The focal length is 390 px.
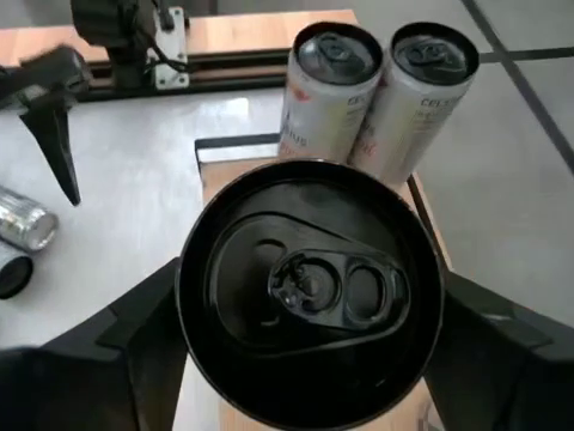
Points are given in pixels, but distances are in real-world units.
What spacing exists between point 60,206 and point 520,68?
2.200 meters

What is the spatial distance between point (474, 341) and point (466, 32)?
2.414m

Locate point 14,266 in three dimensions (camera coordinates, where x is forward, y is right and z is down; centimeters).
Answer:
(41.1, -30.4, 5.7)

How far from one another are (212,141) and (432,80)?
0.191m

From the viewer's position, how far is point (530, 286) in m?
1.425

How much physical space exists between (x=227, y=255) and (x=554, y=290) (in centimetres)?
166.3

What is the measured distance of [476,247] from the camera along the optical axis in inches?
58.29

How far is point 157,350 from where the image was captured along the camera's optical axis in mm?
72

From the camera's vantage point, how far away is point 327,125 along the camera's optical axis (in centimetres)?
25.2

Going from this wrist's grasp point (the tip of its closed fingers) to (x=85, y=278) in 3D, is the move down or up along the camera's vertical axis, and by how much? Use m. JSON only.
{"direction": "down", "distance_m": 0.058}

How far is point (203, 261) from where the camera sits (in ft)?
0.291

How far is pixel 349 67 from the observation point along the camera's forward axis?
23.2cm

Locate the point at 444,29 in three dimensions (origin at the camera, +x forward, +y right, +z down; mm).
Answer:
(253, 100, -119)

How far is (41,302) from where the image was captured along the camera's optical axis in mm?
435

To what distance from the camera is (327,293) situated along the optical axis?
85mm

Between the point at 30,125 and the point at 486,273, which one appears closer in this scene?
the point at 30,125

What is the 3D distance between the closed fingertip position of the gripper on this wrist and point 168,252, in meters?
0.403

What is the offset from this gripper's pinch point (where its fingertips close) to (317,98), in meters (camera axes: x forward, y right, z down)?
(0.127, 0.015, -0.089)

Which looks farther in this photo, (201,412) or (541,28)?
(541,28)

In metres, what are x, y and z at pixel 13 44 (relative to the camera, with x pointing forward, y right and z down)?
(0.612, -0.457, -0.285)

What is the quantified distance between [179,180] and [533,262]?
1.424 m

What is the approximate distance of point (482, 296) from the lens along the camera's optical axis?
0.269 ft

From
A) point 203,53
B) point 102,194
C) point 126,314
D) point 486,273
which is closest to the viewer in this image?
point 126,314

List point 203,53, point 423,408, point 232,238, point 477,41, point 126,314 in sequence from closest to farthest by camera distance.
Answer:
point 126,314 → point 232,238 → point 423,408 → point 203,53 → point 477,41

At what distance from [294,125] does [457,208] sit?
1.443 meters

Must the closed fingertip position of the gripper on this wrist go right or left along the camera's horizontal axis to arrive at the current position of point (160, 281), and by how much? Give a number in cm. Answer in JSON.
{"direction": "left", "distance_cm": 3.1}
